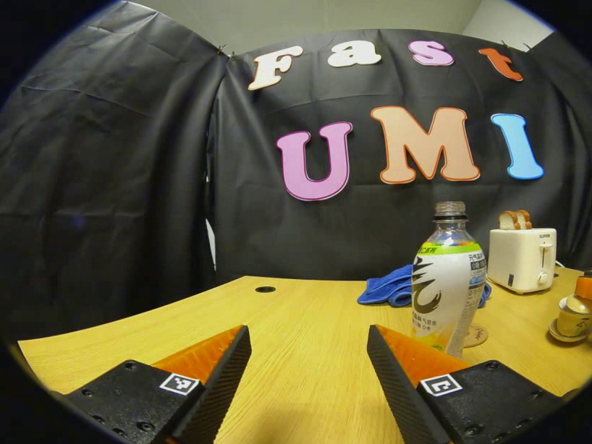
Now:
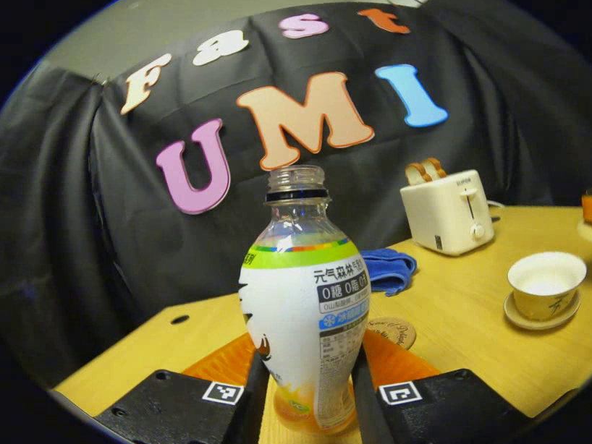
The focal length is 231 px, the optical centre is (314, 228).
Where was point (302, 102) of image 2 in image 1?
[426, 129]
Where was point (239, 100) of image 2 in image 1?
[373, 112]
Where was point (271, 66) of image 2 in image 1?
[402, 87]
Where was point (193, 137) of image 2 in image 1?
[321, 132]
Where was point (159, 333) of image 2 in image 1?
[243, 296]
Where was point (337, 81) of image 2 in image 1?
[459, 118]
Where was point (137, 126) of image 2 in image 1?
[263, 106]
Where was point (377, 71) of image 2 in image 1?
[492, 117]
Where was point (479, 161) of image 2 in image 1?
[557, 221]
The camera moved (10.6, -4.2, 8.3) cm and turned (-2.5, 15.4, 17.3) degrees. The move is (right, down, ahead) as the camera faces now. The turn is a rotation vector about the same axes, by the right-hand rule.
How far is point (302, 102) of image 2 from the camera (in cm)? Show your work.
In image 1: (426, 129)
Lens distortion: too large to triangulate
Depth by eye ~ 62.5 cm
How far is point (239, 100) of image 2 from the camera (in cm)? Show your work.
In image 1: (373, 112)
Lens distortion: too large to triangulate
Depth by eye ~ 61.3 cm
